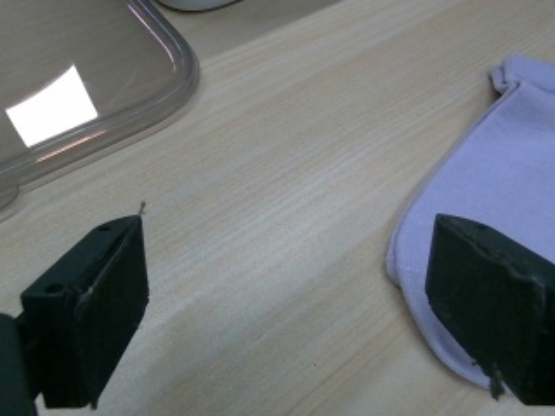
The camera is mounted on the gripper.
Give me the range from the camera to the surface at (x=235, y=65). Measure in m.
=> 0.191
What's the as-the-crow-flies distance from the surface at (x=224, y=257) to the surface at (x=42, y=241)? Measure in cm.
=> 6.7
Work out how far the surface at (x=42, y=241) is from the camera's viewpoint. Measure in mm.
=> 133
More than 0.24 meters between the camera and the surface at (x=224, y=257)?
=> no
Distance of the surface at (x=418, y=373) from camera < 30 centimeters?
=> yes
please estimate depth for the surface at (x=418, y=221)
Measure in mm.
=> 156
